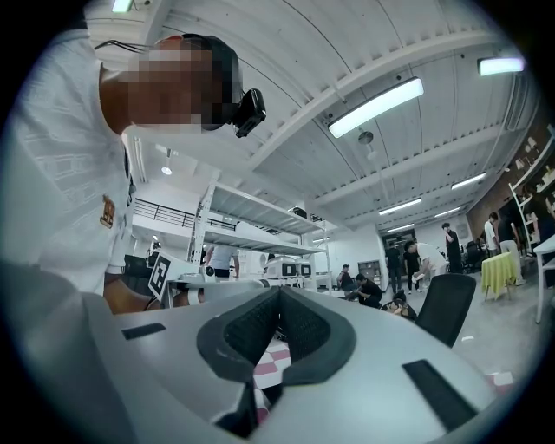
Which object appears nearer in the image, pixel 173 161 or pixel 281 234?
pixel 173 161

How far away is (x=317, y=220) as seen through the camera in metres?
5.788

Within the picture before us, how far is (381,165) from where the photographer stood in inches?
82.83

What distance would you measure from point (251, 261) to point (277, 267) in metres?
5.055

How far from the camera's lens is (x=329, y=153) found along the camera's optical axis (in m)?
2.007

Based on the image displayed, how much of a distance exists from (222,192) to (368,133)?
5.927ft

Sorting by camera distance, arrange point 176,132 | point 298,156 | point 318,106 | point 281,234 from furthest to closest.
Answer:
point 281,234 → point 298,156 → point 176,132 → point 318,106

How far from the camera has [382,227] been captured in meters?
4.801

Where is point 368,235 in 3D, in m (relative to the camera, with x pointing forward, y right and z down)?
(4.795, 3.721, 0.551)

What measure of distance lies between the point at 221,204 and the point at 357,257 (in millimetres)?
5520

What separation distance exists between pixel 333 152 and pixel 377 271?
506.4 centimetres

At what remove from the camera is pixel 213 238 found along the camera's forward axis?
1299 mm

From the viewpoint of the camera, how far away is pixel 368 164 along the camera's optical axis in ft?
6.996

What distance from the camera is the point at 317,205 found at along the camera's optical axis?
3.375 m

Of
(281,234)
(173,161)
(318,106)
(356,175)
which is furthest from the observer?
(281,234)

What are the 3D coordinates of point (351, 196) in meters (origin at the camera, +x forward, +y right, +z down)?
(3.231, 1.951, -0.696)

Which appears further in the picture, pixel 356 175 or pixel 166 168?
pixel 166 168

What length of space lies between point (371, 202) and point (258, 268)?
514.2cm

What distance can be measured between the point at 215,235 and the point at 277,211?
0.844 m

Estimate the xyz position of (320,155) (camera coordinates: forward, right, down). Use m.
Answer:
(2.074, 0.714, -1.158)

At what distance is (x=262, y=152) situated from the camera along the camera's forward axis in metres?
1.824

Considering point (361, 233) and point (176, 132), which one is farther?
point (361, 233)

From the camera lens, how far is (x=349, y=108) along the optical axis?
1247mm
